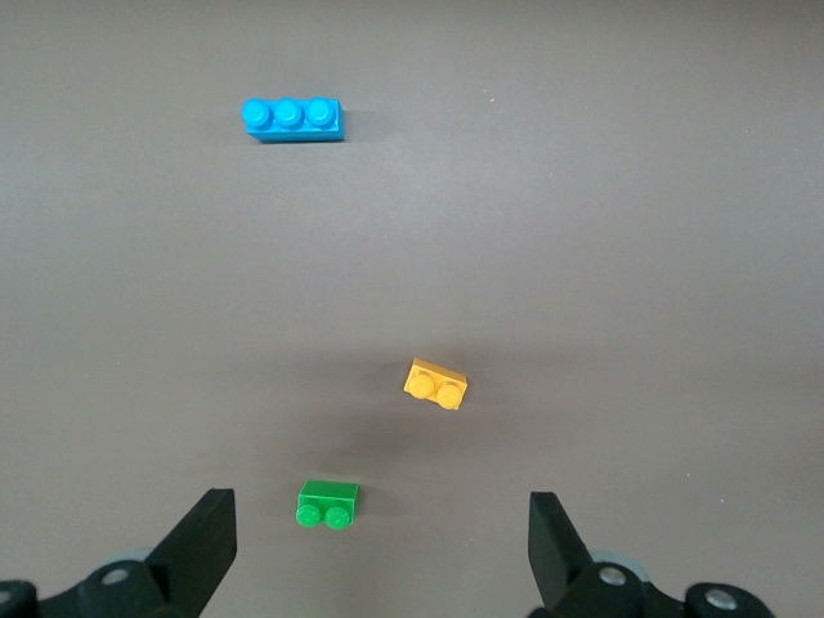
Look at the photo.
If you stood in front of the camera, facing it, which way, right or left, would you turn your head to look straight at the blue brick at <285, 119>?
Right
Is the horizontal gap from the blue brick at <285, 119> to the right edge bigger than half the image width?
Yes
